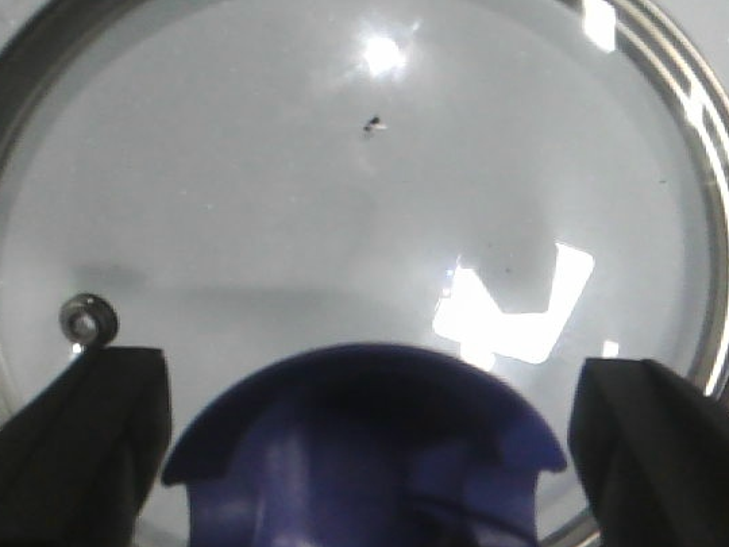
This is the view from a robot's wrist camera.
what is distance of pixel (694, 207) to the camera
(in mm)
144
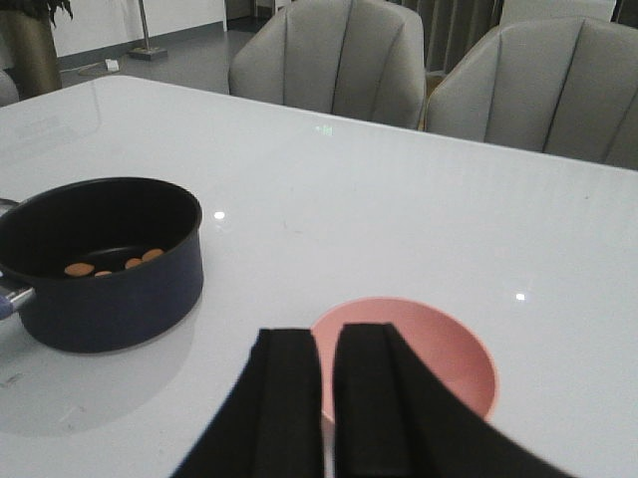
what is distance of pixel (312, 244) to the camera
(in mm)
560
